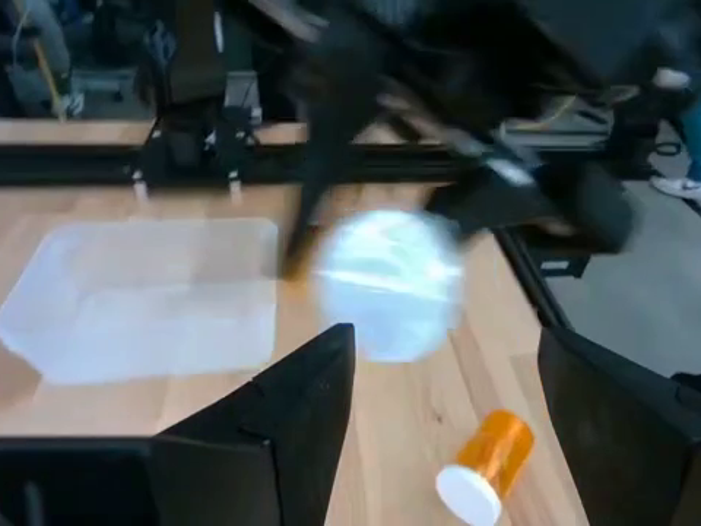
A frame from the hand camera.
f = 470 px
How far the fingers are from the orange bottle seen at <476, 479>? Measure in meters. About 0.213m
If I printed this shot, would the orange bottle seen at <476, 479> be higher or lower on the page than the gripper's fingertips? Lower
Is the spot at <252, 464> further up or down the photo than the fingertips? Down
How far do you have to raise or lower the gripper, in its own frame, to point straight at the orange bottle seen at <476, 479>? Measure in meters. Down by 0.165m
